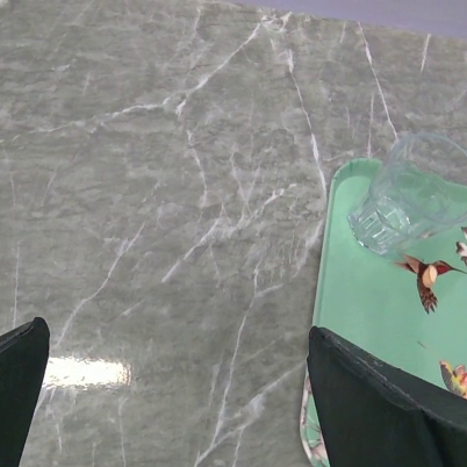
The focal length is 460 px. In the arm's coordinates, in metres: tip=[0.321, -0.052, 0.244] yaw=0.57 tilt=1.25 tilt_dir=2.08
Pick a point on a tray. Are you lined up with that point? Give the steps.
Tray: at (372, 313)
Spot straight below the gripper: (137, 403)
Gap right in the image ≈ 0.209 m
Gap up in the image ≈ 0.086 m
Image right, in the arm's axes = (cos(yaw), sin(yaw)) = (cos(0.57), sin(0.57)) = (0.842, 0.540)
Image up, in the arm's axes = (-sin(yaw), cos(yaw)) = (-0.540, 0.842)
Move = gap right × image right + gap up × image up = 0.209 × (0.842, 0.540) + 0.086 × (-0.540, 0.842) = (0.130, 0.185) m
Goal = tip + move = (0.321, -0.052) + (0.130, 0.185) = (0.451, 0.133) m
Distance to move = √(0.130² + 0.185²) = 0.226 m
Lined up (within 0.02 m)? 0.226 ≥ 0.02, so no
